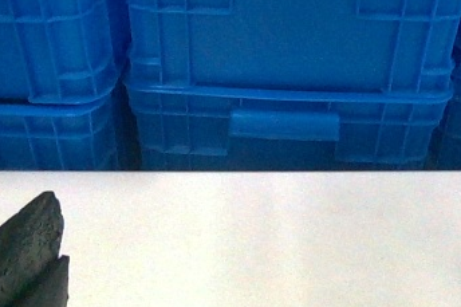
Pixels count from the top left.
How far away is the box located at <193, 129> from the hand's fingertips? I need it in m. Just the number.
0.437
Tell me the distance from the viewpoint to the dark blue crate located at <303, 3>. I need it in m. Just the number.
0.459
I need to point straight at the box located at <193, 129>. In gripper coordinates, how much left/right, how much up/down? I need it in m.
0.052 left, 0.245 down
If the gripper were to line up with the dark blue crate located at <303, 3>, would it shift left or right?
right
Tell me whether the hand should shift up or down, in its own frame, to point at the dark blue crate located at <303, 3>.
down
